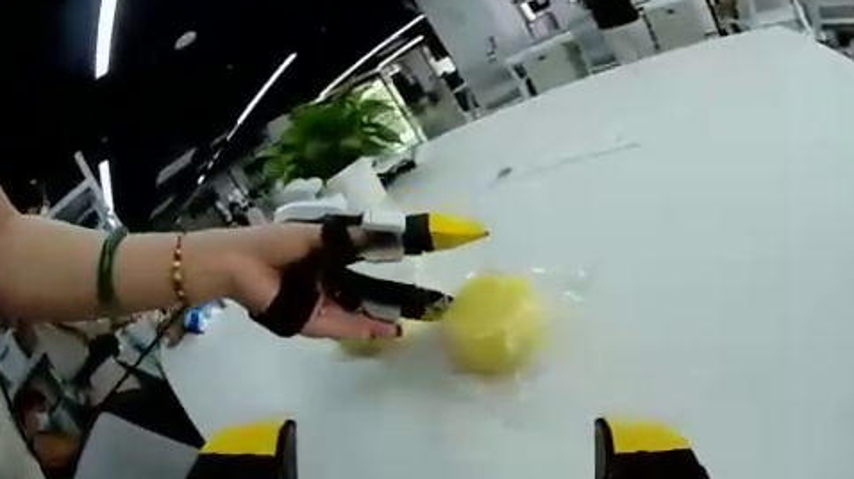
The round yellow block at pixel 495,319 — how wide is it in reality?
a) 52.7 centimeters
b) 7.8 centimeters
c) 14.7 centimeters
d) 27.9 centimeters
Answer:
b
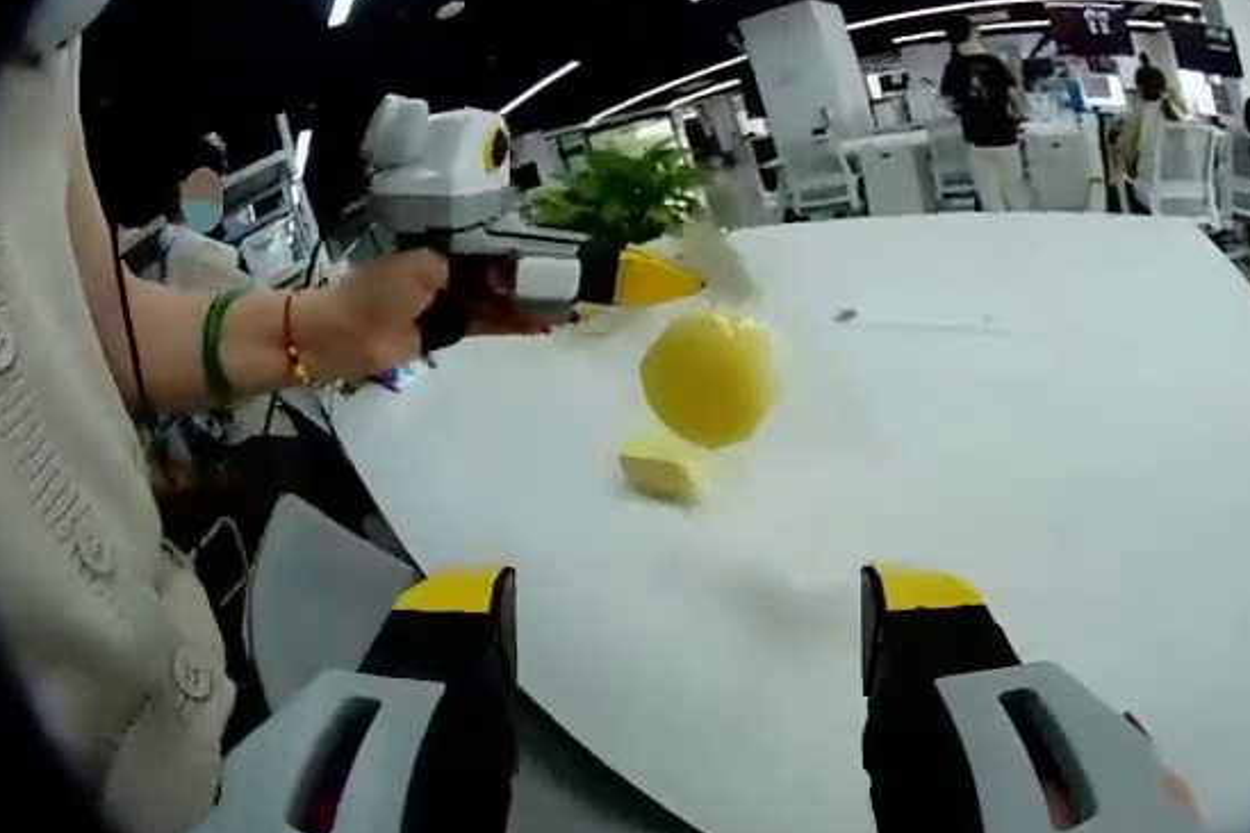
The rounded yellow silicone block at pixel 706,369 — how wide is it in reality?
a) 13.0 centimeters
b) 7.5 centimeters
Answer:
b
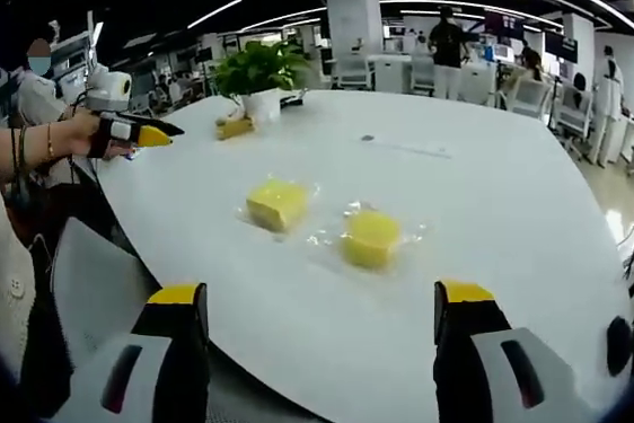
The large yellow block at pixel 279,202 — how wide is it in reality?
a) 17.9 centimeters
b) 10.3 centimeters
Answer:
b
